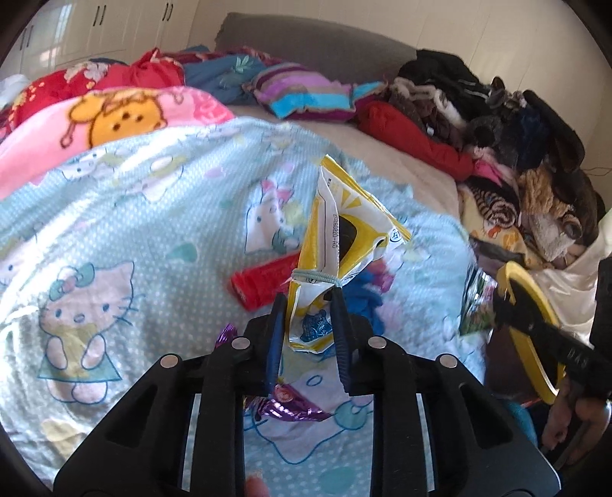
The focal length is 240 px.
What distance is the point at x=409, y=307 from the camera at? roughly 0.210 m
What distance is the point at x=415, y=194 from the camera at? roughly 0.458 m
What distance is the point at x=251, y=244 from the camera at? roughly 0.216 m
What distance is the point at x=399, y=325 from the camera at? roughly 0.191 m
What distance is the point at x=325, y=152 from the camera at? roughly 0.442 m
